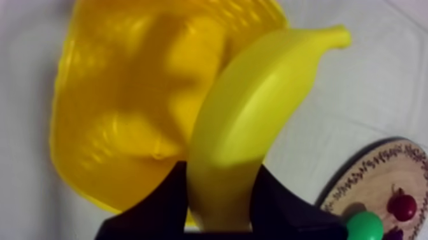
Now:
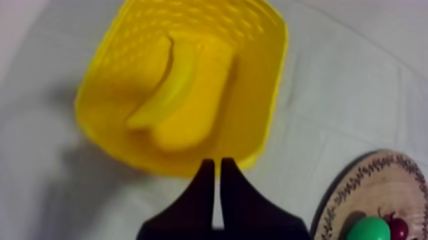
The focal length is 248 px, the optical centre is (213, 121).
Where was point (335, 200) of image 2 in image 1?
[334, 195]
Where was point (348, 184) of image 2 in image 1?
[349, 179]
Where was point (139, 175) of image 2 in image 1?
hidden
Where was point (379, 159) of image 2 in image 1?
[386, 151]
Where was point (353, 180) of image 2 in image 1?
[355, 174]
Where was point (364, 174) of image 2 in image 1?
[368, 167]
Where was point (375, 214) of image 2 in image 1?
[374, 203]
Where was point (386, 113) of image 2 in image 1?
[402, 96]
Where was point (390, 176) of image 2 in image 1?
[395, 166]
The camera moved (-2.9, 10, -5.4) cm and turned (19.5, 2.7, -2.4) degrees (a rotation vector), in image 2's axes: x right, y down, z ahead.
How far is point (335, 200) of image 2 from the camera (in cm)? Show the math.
In image 1: (334, 195)
Lens distortion: too large to triangulate
Estimated depth ≈ 33.0 cm
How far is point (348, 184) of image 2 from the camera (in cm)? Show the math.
In image 1: (349, 179)
Lens distortion: too large to triangulate
Estimated depth ≈ 33.8 cm
